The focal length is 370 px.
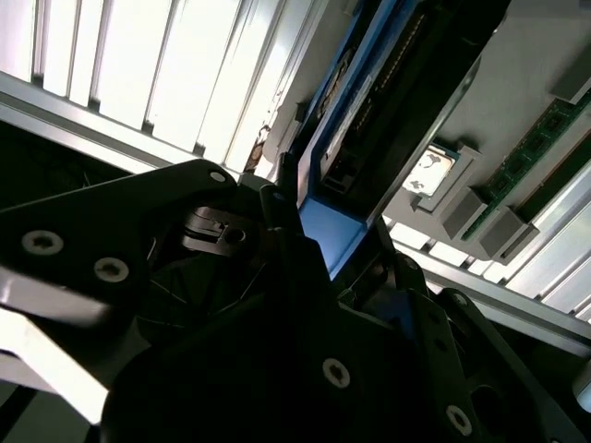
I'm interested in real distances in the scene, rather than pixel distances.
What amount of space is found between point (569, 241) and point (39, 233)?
13.79 inches

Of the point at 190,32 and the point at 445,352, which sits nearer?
the point at 445,352

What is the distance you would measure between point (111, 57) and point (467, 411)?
274 mm

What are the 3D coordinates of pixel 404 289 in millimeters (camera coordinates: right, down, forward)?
(32, 20, 106)

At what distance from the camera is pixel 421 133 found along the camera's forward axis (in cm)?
10.1

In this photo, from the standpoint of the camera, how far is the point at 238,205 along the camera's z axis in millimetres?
111

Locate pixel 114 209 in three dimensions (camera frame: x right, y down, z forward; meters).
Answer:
(-0.039, -0.002, 0.079)

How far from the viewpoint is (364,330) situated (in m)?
0.086

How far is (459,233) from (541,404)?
18.7cm

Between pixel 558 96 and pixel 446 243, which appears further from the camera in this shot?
pixel 446 243

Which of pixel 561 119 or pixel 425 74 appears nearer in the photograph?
pixel 425 74

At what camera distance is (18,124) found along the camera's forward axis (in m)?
0.266

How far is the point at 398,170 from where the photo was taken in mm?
107

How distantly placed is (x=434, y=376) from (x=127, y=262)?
0.064 metres

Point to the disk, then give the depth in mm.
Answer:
(369,112), 102 mm

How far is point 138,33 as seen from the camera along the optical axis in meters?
0.233

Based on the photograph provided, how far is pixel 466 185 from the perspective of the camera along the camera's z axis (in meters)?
0.265

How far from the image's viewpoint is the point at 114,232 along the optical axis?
2.91 inches
